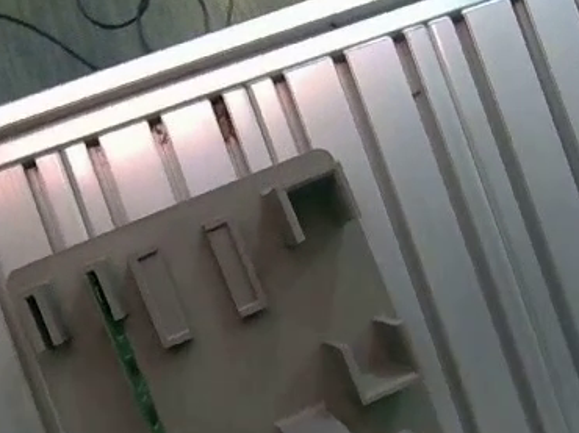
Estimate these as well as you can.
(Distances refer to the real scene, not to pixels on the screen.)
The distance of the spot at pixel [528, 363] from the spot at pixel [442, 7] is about 0.226 m.
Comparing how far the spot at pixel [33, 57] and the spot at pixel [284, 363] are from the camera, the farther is the spot at pixel [33, 57].
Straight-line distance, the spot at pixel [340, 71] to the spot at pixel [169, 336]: 0.193 m.
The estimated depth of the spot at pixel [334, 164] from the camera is 0.338 m.
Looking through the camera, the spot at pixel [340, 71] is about 0.396 m away.
